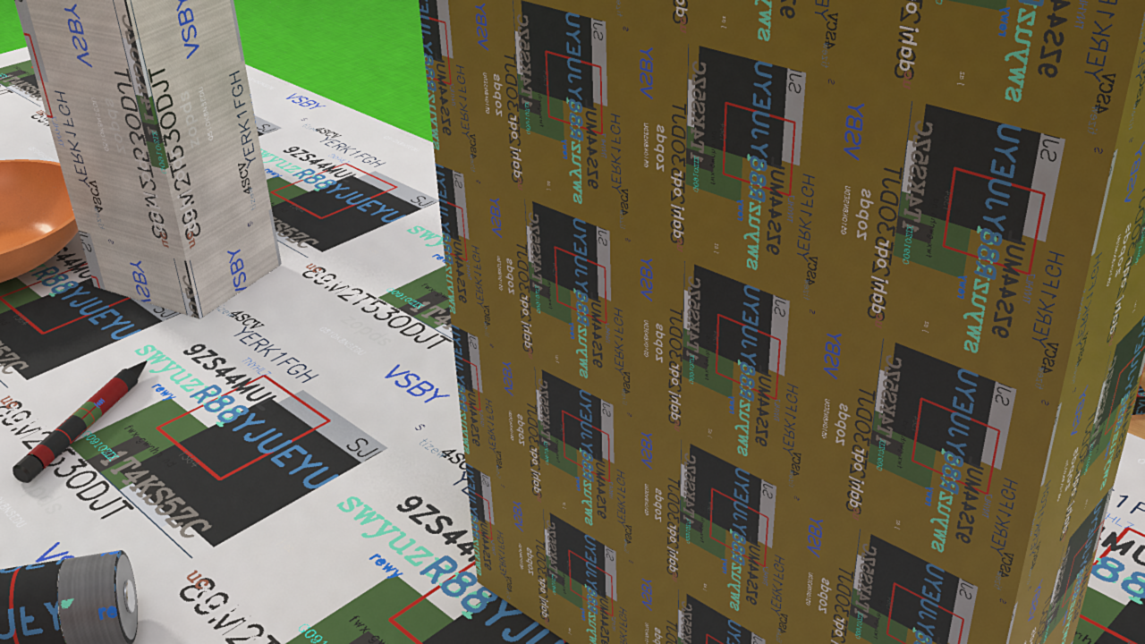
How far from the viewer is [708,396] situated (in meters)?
0.32

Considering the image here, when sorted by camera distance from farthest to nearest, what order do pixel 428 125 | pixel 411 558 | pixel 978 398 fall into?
pixel 428 125, pixel 411 558, pixel 978 398

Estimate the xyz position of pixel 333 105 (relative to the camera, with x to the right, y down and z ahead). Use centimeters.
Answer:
(-16.9, -15.3, 86.2)

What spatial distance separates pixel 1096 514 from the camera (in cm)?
31.1

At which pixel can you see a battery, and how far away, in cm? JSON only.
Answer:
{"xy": [70, 601], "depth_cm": 41.1}

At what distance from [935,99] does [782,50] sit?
3.6 cm

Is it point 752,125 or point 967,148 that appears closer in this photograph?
point 967,148

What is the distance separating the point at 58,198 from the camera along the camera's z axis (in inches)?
27.89

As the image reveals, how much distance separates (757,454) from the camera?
12.53 inches

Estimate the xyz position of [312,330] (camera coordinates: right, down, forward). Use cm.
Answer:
(-13.0, 0.4, 60.7)

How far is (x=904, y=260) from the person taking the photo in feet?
0.86

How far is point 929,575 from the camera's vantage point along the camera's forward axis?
29.4 cm

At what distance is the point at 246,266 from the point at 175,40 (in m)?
0.13

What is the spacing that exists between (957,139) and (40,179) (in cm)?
61.5

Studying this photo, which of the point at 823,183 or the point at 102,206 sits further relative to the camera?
the point at 102,206

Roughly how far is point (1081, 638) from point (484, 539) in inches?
8.27

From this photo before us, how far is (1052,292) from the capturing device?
0.24 metres

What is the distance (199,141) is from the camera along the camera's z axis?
1.935 feet
